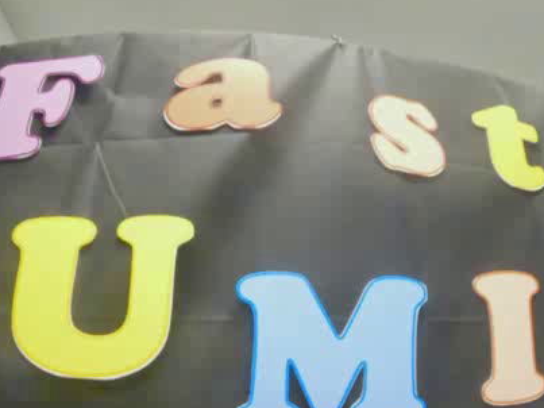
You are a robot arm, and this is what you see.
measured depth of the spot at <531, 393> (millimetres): 715
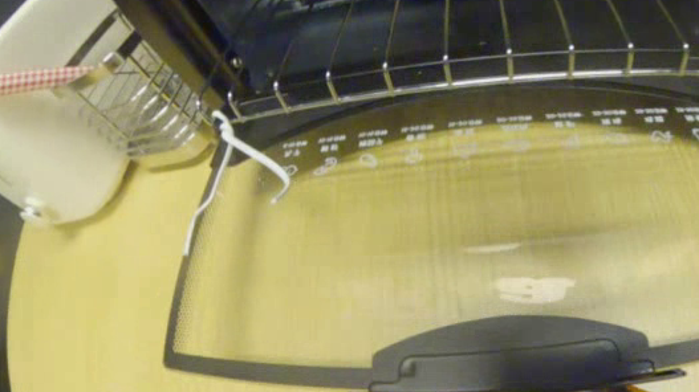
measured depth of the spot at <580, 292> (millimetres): 144
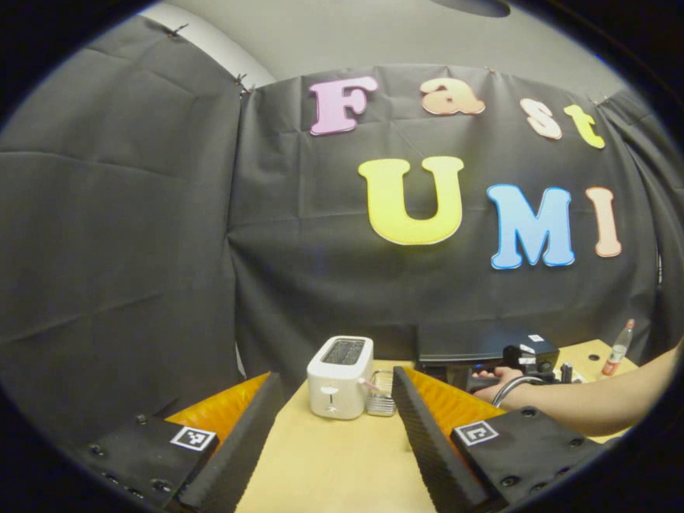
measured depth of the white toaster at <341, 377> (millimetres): 471
